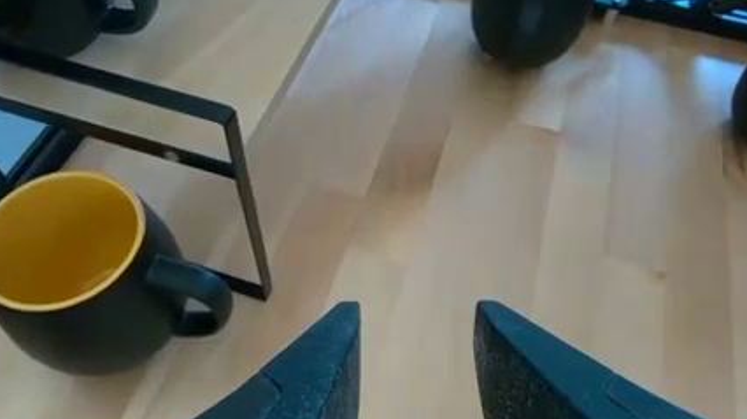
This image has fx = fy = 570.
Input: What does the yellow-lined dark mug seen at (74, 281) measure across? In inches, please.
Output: 4.7 inches.
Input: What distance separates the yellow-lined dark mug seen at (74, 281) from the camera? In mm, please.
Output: 349 millimeters.
